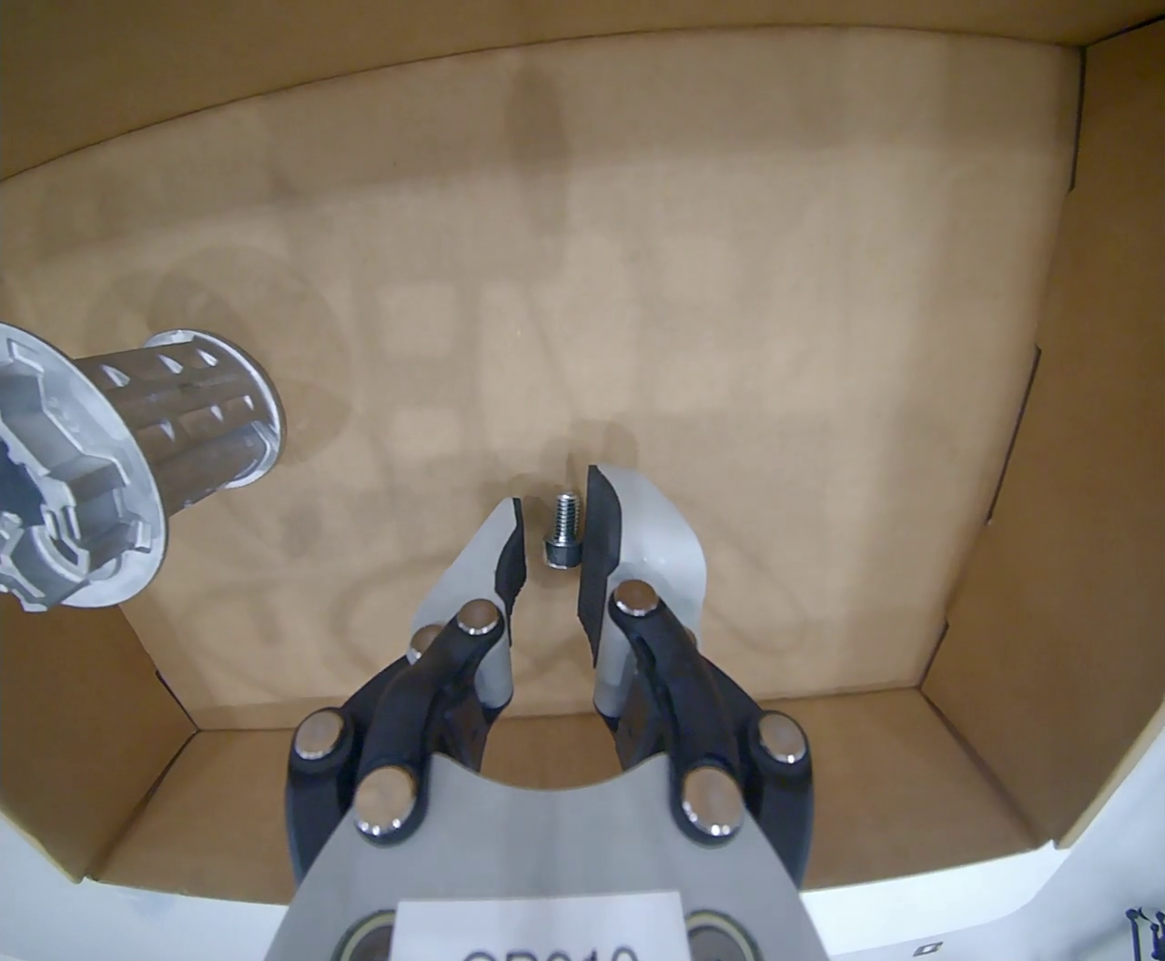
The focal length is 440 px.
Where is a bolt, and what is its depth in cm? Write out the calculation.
Location: (564, 549)
Edges: (562, 492), (562, 569)
Apparent size = 569 − 492 = 77 px
True size ≈ 2.2 cm
Depth = focal length × true size / apparent size = 440 × 2.2 / 77 = 12.6 cm
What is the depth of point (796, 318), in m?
0.113
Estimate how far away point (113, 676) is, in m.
0.142
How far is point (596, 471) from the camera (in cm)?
12.0
